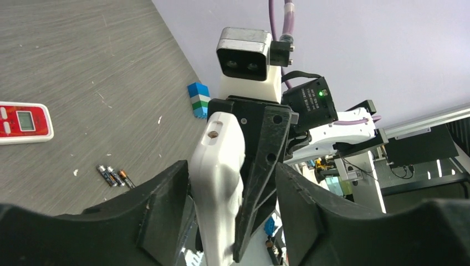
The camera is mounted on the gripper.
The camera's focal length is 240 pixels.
the battery at <102, 169> lateral side vs the fingertips:
left
forward reach from the fingertips to the battery at <102, 169> (centimetres):
12.7
